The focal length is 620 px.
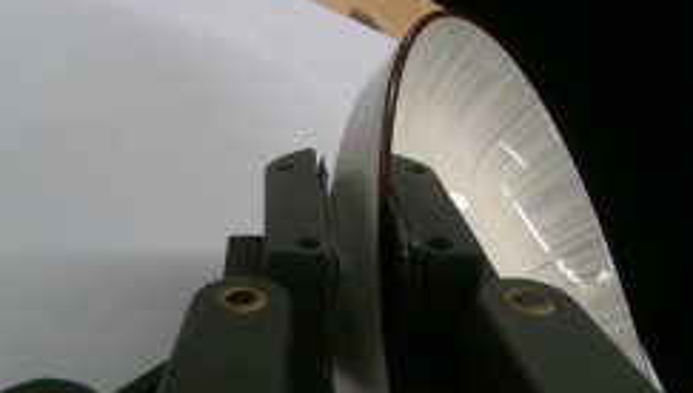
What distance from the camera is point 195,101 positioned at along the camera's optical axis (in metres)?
0.23

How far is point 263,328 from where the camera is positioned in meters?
0.07

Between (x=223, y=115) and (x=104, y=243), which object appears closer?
(x=104, y=243)

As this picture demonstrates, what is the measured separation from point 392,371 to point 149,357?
0.365ft

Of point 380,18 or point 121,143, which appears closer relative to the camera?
point 121,143

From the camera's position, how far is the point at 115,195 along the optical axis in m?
0.19

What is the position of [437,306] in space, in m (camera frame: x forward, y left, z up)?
(0.085, -0.012, -0.015)

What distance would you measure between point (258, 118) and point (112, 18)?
7.0cm

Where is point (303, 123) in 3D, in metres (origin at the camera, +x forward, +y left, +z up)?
(0.285, 0.020, 0.033)

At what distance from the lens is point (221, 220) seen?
0.22 meters

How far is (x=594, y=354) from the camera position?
0.07 meters

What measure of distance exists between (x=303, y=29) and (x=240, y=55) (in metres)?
0.07

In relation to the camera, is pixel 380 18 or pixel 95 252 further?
pixel 380 18

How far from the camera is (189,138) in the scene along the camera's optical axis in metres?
0.22

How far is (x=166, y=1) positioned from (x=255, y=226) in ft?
0.33

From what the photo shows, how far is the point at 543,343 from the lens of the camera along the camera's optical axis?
2.75 inches

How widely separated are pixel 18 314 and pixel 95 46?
0.10 m

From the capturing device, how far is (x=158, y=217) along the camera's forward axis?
19.6 centimetres

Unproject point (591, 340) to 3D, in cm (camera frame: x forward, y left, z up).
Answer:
(7.1, -2.7, -1.6)

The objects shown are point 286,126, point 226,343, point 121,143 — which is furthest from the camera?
point 286,126

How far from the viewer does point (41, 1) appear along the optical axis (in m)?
0.20

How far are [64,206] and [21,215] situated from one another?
1.4 centimetres

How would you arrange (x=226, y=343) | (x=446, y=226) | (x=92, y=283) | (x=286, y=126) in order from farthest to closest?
(x=286, y=126), (x=92, y=283), (x=446, y=226), (x=226, y=343)
